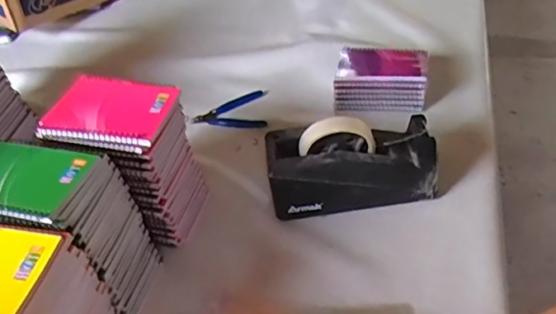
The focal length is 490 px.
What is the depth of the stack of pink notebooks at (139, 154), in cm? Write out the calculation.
Edges: (68, 88), (203, 205)
True size ≈ 21.3 cm
Size in pixels = √((203 - 68)² + (205 - 88)²) = 179 px
Distance from the camera = focal length × true size / size in pixels = 490 × 21.3 / 179 = 58.3 cm
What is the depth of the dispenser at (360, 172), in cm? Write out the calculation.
Edges: (267, 176), (436, 153)
True size ≈ 21.0 cm
Size in pixels = √((436 - 267)² + (176 - 153)²) = 171 px
Distance from the camera = focal length × true size / size in pixels = 490 × 21.0 / 171 = 60.2 cm
